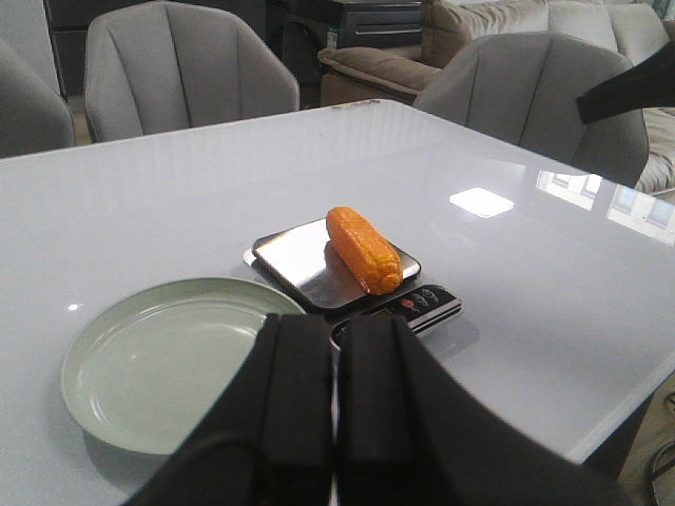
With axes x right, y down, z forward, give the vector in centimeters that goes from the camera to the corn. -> (2.9, 2.4, 47.3)
